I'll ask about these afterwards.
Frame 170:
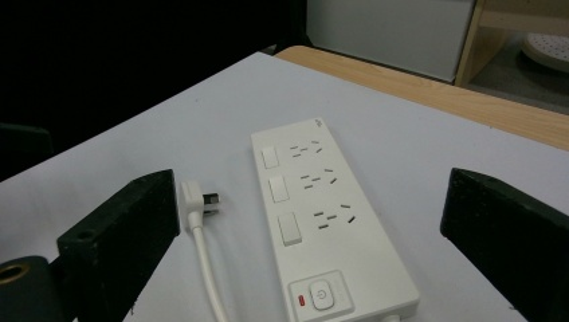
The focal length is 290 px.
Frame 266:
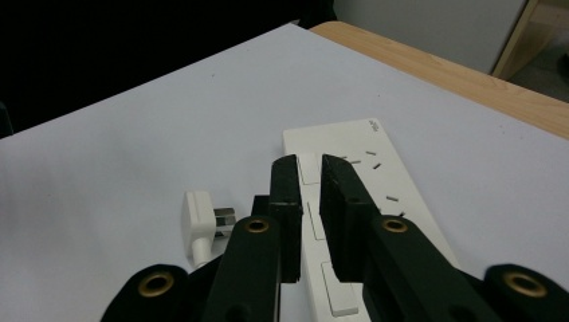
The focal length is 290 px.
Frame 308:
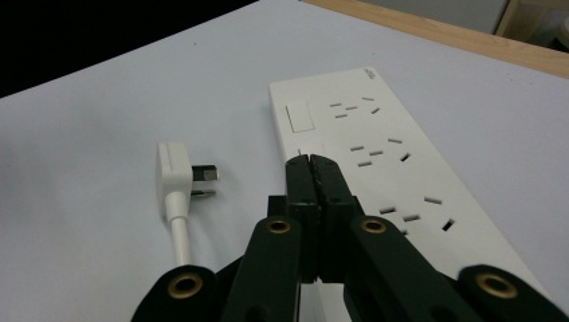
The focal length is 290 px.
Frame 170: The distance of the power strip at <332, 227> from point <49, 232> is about 11.4 inches.
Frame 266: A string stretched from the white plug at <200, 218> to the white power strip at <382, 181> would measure 5.0 inches.
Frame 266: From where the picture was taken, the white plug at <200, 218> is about 7.3 inches away.
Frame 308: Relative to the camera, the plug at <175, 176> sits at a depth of 6.1 inches.
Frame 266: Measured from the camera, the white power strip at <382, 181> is 8.1 inches away.
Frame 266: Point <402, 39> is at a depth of 53.5 inches.
